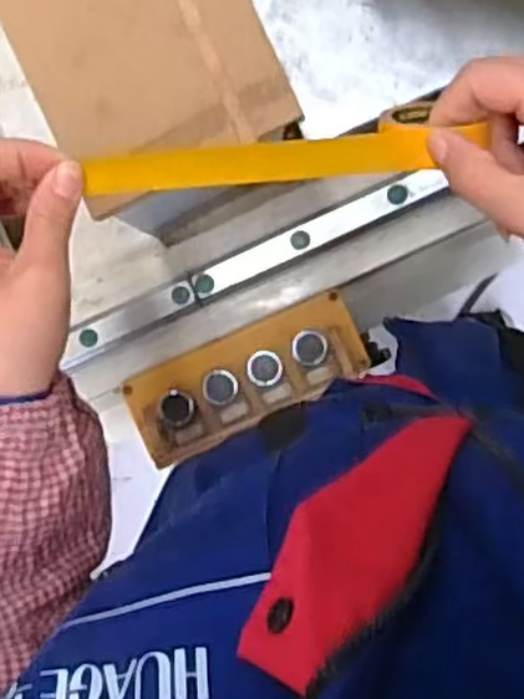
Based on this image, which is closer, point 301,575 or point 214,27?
point 301,575

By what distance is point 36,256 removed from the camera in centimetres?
35.6

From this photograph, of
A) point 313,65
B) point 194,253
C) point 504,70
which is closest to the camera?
point 504,70

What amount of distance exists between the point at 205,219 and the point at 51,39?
0.875 ft

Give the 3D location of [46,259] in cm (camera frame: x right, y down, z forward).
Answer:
(-8.8, -3.7, 35.6)

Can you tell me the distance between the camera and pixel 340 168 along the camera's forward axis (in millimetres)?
388

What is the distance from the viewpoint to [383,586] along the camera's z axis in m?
0.261

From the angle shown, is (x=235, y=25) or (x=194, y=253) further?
(x=194, y=253)

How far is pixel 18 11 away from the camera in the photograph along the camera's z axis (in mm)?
507

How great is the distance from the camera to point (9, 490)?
351mm

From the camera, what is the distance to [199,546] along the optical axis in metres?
0.321

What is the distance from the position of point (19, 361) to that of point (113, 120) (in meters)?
0.214

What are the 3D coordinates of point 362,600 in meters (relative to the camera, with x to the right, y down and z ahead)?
(0.030, 0.074, 0.255)

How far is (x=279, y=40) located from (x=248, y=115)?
0.462 ft

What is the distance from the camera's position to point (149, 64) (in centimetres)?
51.1

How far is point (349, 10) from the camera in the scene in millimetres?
620

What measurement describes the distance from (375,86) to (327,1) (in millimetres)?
68

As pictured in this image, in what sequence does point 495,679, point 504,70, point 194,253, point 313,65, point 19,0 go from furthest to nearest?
point 194,253 → point 313,65 → point 19,0 → point 504,70 → point 495,679

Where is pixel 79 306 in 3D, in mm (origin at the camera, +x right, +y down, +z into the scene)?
(-149, -35, 710)

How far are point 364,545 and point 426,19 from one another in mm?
463

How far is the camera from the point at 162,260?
0.704 meters

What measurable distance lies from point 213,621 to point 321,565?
0.044 meters

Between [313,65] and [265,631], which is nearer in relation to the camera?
[265,631]
